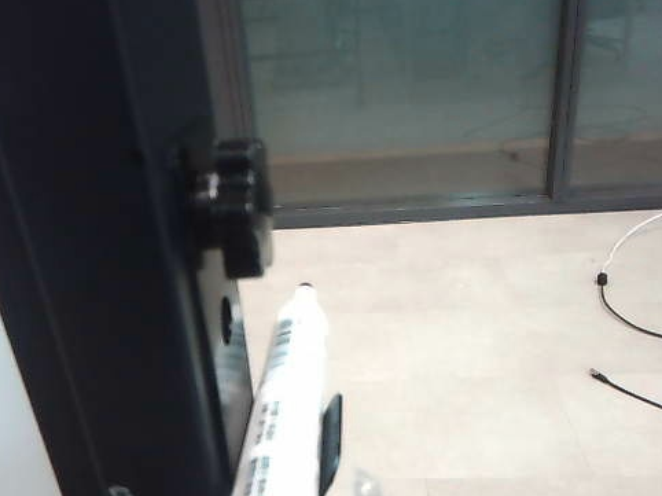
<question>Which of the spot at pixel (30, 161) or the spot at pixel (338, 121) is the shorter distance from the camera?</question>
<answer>the spot at pixel (30, 161)</answer>
